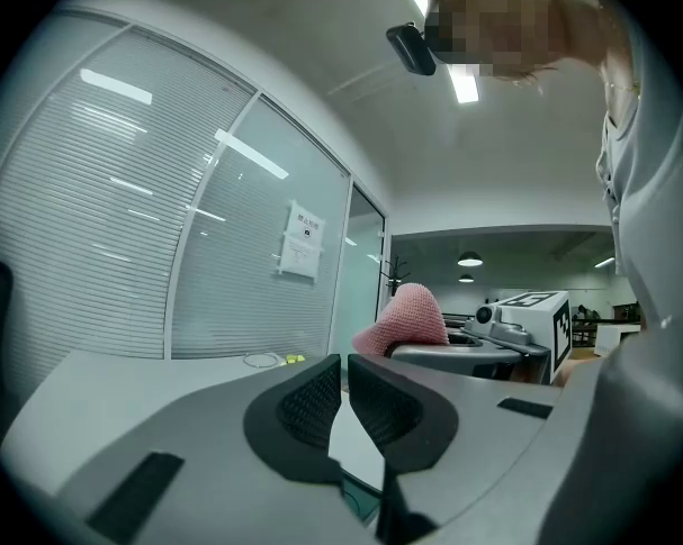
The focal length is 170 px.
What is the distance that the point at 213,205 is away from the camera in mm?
651

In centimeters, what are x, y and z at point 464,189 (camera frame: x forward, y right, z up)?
(187.5, 165.7, 112.6)

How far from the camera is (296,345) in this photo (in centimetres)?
106.0

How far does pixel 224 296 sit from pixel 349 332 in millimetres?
1223

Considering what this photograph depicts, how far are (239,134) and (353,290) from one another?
1.533 metres

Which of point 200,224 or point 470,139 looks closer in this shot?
point 200,224

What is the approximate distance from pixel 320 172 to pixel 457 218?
5.824ft

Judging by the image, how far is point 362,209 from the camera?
6.039 feet

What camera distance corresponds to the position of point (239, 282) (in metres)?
0.776

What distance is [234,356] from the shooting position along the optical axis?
0.708m

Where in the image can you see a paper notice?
[300, 246]

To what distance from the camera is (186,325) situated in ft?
1.862

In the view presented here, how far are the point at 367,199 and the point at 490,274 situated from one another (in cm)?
320.0

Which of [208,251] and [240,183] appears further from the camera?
[240,183]

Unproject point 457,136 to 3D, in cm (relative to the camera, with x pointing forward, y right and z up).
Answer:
(168.8, 159.1, 186.7)

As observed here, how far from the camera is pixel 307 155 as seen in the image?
1095mm

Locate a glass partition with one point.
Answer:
(149, 246)

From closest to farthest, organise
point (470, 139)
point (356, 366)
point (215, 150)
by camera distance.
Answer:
point (356, 366)
point (215, 150)
point (470, 139)

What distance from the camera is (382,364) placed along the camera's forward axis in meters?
0.088
